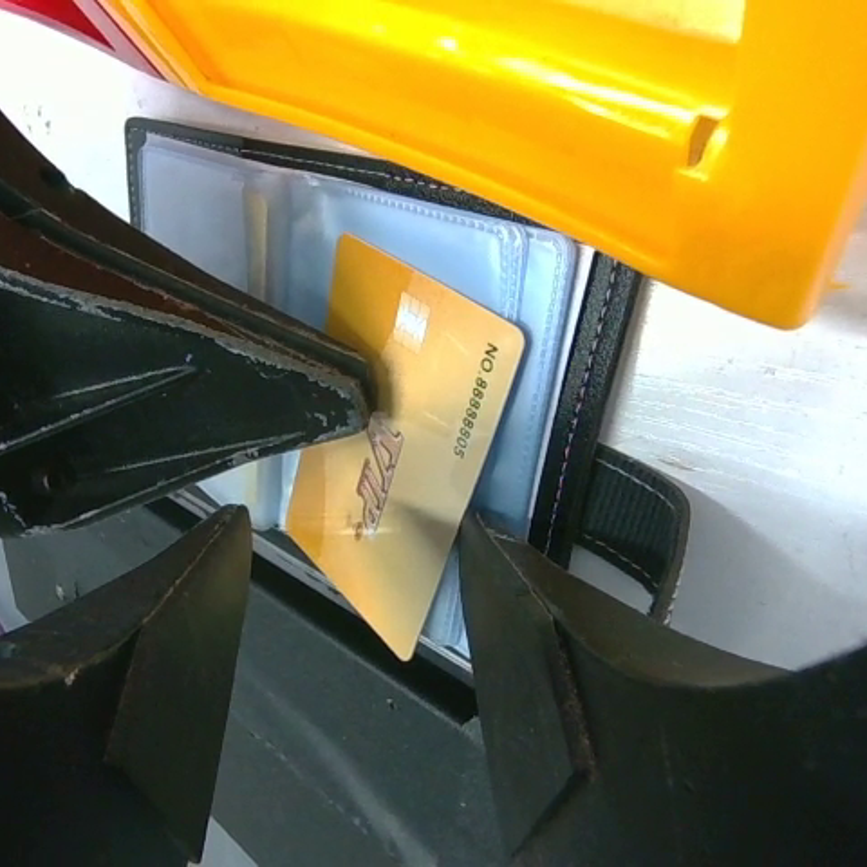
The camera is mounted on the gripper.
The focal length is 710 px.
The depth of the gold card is 16 centimeters.
